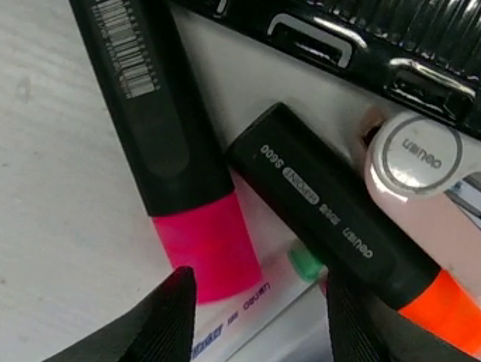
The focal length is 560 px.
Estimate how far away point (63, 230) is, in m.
0.179
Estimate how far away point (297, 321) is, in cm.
18.4
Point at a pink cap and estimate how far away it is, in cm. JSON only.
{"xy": [206, 240], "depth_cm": 16.4}
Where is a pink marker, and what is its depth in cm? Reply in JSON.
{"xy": [134, 45], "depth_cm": 14.4}
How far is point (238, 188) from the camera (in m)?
0.172
